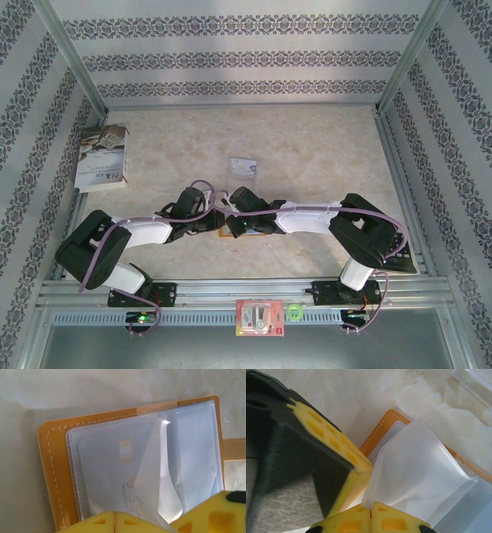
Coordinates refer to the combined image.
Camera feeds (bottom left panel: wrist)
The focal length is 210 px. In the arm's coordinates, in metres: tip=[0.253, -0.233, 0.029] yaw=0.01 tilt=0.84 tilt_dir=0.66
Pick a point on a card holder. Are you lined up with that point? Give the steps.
Card holder: pixel (53, 477)
Going straight down, the gripper lands at: (95, 514)
Gap right in the picture: about -0.025 m
Gap up in the picture: about 0.022 m
Picture right, in the arm's axes = (cos(yaw), sin(yaw)) = (cos(0.01), sin(0.01)) = (1.000, 0.010)
Picture up, in the arm's axes = (-sin(yaw), cos(yaw)) = (-0.010, 1.000)
Move = gap right * picture right + gap up * picture up = -0.025 * (1.000, 0.010) + 0.022 * (-0.010, 1.000) = (-0.025, 0.022) m
Target = tip + move = (0.253, -0.233) + (-0.025, 0.022) = (0.228, -0.211) m
Length of the move = sqrt((-0.025)^2 + 0.022^2) = 0.033 m
Lined up (within 0.02 m)? 0.033 >= 0.02, so no
